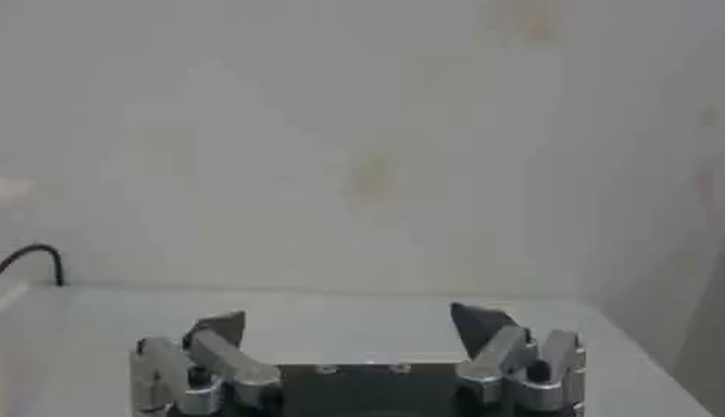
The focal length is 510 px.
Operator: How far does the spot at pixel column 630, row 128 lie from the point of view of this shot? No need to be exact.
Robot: 58 cm
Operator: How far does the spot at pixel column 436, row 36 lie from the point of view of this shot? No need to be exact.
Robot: 54 cm
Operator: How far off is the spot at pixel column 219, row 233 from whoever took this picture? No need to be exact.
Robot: 58 cm
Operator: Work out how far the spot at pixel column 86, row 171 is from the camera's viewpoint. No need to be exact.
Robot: 55 cm
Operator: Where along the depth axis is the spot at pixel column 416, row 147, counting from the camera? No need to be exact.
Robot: 57 cm
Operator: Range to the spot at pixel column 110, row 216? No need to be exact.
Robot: 57 cm
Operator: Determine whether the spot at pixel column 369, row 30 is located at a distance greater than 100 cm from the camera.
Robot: no
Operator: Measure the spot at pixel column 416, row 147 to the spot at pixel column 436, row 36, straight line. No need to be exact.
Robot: 12 cm
